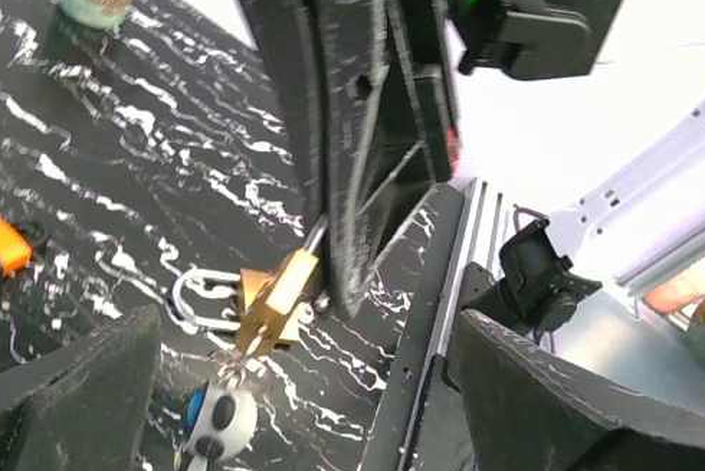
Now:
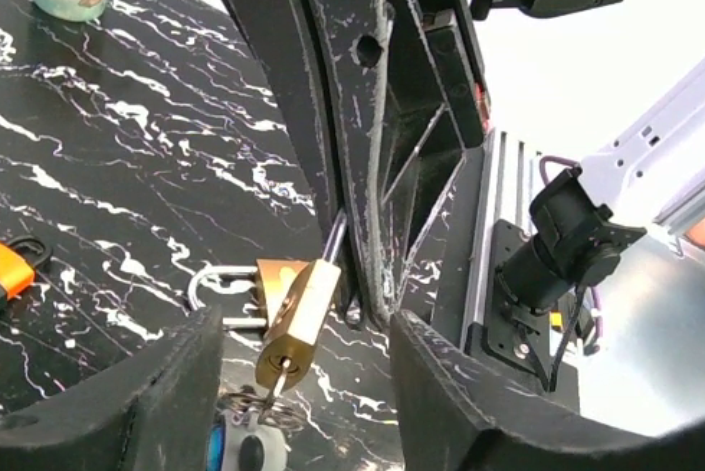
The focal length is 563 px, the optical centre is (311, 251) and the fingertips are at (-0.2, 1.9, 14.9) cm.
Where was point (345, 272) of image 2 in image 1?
[320, 265]
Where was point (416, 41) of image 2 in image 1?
[401, 85]
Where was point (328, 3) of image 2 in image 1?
[336, 44]
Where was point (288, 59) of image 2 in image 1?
[298, 85]
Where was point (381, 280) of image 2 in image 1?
[349, 277]
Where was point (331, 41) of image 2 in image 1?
[333, 75]
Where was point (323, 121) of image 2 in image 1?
[317, 139]
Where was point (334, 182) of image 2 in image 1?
[320, 190]
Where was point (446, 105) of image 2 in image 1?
[423, 143]
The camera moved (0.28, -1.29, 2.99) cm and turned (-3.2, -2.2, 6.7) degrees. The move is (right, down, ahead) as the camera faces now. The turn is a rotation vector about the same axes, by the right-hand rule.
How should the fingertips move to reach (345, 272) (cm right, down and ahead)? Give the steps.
In image 1: (320, 265)
Lens distortion: small
With the camera's turn undone = (320, 265) rotated by (3.2, 2.2, -6.7) degrees = (341, 231)
Shift in y = 231 - 272 = -41 px
Pixels from centre = 231 - 251 = -20 px
Depth = (focal length * move down - pixels from centre * move ahead) / shift = (563 * (-1.29) - (-20) * 2.99) / (-41) = (-726.27 - (-59.8)) / (-41) = -666.47 / (-41) = 16.3 cm
Right of the camera = (x - centre x) * depth / focal length = (345 - 311) * 16.3 / 563 = 1.0 cm
Down from the camera = (y - centre y) * depth / focal length = (272 - 251) * 16.3 / 563 = 0.6 cm
Offset = (right, down, depth) - fingertips = (1.0, 0.6, 16.3) - (-0.2, 1.9, 14.9) = (1.2, -1.3, 1.4) cm
Would closing now pinch that exact spot? no
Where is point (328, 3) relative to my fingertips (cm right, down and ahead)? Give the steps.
In image 1: (336, 44)
Lens distortion: small
With the camera's turn undone = (336, 44) rotated by (3.2, 2.2, -6.7) degrees = (332, 4)
Shift in x = 332 - 328 = 4 px, too small to triangulate
Estimated depth ≈ 15.7 cm
Right of the camera = (x - centre x) * depth / focal length = (328 - 311) * 15.7 / 563 = 0.5 cm
Down from the camera = (y - centre y) * depth / focal length = (3 - 251) * 15.7 / 563 = -6.9 cm
Offset = (right, down, depth) - fingertips = (0.5, -6.9, 15.7) - (-0.2, 1.9, 14.9) = (0.7, -8.8, 0.8) cm
Would closing now pinch that exact spot? no
